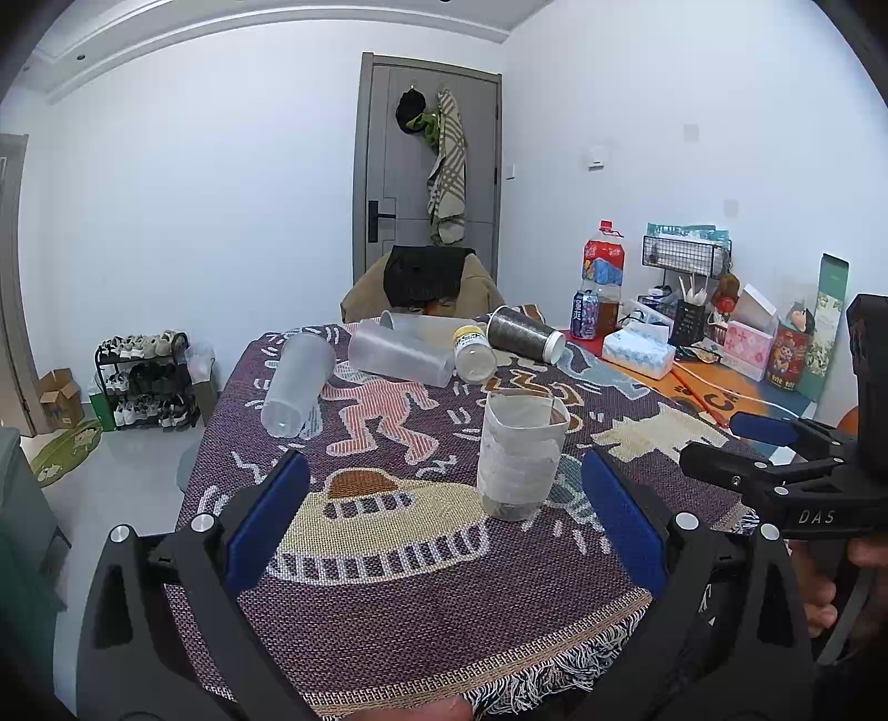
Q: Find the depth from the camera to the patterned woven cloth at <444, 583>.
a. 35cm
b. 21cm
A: b.
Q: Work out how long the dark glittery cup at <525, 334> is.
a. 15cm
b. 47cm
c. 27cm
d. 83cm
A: a.
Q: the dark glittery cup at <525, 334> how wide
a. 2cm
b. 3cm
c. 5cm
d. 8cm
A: d.
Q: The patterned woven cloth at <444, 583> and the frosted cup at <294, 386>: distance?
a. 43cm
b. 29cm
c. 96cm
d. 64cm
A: b.
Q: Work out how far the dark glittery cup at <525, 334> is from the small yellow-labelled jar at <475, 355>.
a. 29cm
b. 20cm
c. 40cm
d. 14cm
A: d.
